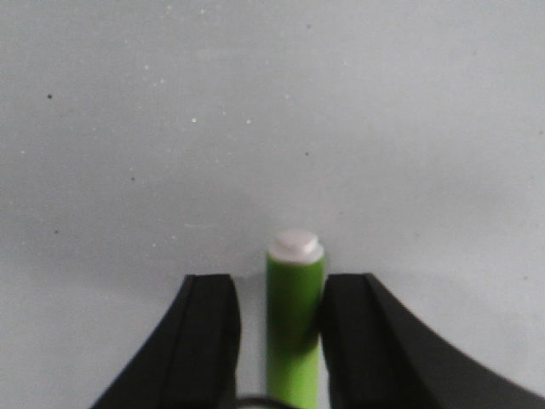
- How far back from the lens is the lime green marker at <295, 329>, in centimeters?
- 11.6cm
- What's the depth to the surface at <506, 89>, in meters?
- 0.113m
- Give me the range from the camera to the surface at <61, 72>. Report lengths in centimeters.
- 11.1cm
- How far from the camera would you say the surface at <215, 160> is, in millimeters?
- 117mm
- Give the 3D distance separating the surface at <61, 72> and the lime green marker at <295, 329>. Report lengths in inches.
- 3.6in
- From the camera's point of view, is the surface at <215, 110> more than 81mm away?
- yes
